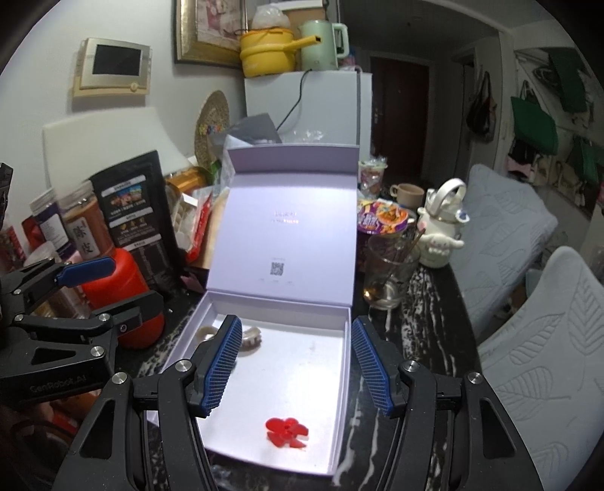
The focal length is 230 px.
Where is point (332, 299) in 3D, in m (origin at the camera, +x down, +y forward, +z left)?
(0.058, 0.316, -0.048)

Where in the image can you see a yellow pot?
(265,52)

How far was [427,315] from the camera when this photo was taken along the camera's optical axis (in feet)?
1.167

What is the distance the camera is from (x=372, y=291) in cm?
36.4

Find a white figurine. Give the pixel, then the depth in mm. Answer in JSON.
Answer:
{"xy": [439, 231], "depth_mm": 390}

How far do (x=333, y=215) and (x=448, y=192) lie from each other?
8.80 inches

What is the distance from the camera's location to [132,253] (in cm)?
32.5

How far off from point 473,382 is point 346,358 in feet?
0.723

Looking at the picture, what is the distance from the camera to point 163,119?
0.495 m

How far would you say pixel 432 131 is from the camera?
8.837ft

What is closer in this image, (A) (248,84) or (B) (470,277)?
(B) (470,277)

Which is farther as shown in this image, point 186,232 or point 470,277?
point 470,277

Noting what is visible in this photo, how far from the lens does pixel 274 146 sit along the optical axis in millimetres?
349

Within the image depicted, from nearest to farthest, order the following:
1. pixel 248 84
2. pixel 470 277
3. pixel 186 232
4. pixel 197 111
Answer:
pixel 186 232, pixel 470 277, pixel 197 111, pixel 248 84

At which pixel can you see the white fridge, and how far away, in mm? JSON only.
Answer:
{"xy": [328, 109], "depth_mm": 752}

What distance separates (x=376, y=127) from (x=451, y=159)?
1.285 meters

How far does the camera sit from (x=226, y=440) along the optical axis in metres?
0.208

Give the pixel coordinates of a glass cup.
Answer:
(389, 274)

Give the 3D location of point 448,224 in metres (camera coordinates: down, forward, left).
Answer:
(-0.065, 0.380, -0.294)

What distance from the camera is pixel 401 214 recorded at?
0.421 metres

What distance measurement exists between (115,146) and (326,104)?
0.726m
